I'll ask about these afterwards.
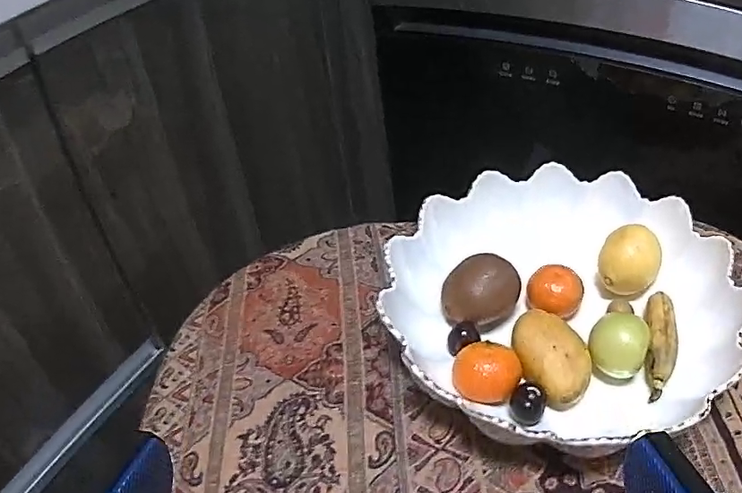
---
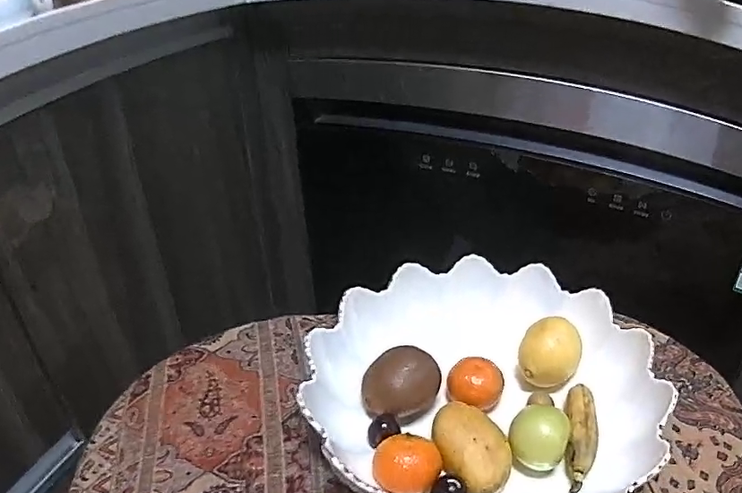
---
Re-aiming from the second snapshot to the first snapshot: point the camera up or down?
down
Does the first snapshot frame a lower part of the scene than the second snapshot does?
yes
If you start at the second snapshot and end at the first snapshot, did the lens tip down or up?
down
